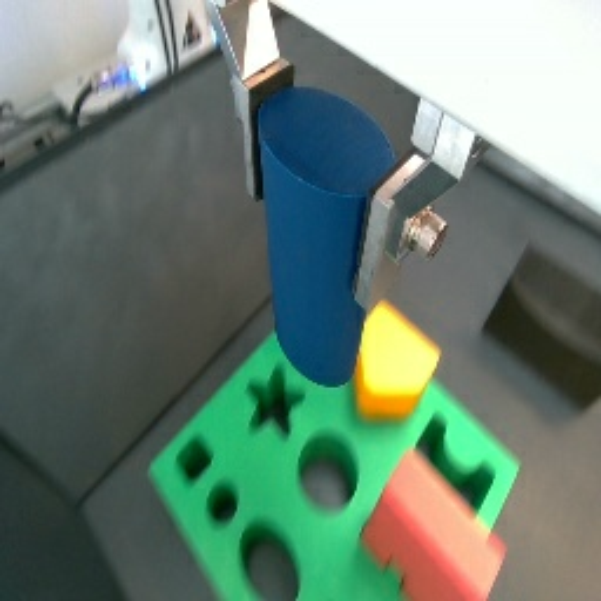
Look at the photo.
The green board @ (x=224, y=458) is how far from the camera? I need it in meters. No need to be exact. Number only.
0.32

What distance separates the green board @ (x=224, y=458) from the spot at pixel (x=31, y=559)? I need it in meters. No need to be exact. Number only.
0.15

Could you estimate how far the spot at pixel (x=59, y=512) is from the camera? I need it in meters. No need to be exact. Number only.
0.32

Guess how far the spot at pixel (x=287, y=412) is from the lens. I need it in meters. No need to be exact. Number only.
0.38

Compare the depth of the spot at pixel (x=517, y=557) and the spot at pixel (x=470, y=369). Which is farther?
spot at pixel (x=470, y=369)

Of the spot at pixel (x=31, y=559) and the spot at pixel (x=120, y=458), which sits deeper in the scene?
spot at pixel (x=120, y=458)

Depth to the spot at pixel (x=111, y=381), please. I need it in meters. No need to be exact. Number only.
0.36

